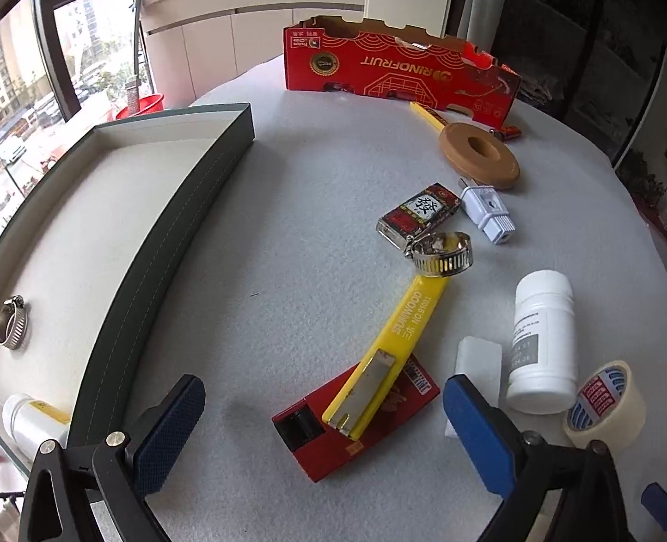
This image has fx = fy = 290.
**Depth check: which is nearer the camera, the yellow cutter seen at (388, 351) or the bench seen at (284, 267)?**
The yellow cutter

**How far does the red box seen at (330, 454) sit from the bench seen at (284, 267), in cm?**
About 9.8 cm

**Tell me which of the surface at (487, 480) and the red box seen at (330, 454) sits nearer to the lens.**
The surface at (487, 480)

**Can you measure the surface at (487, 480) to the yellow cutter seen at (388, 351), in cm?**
About 6.8 cm

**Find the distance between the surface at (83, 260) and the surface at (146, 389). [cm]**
About 11.2 cm

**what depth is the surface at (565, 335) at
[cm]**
About 10.0 cm

